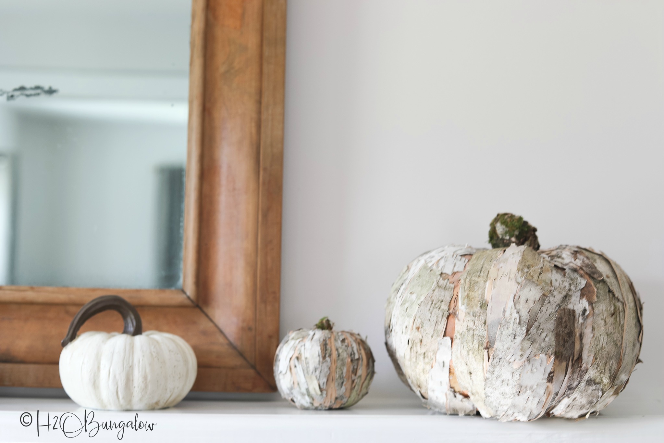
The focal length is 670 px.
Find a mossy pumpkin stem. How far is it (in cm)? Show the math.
Pixel: (512, 232)
Edges: (488, 226), (536, 237)
Span in the image = √((536 - 488)² + (237 - 226)²) = 49 px
Physical span ≈ 4.6 cm
Depth = focal length · physical span / span in the image = 670 · 4.6 / 49 = 62.9 cm
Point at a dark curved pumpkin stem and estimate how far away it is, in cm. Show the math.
Pixel: (105, 306)
Edges: (69, 324), (137, 311)
Span in the image = √((137 - 69)² + (324 - 311)²) = 69 px
Physical span ≈ 6.7 cm
Depth = focal length · physical span / span in the image = 670 · 6.7 / 69 = 65.1 cm
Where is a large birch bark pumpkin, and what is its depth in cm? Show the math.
Pixel: (514, 327)
Edges: (385, 323), (640, 331)
Span in the image = √((640 - 385)² + (331 - 323)²) = 255 px
Physical span ≈ 22.0 cm
Depth = focal length · physical span / span in the image = 670 · 22.0 / 255 = 57.8 cm
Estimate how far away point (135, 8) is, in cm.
76.7
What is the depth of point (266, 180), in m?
0.741
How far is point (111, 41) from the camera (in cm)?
76.4
